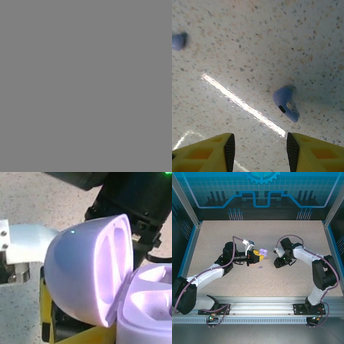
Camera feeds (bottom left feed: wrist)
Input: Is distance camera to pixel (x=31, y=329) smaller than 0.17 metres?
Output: No
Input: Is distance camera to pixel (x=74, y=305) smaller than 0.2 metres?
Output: Yes
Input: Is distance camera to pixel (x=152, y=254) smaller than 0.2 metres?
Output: No
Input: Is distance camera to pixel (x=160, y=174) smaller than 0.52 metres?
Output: Yes
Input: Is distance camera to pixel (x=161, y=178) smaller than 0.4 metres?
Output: Yes
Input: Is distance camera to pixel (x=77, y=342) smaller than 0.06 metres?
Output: No
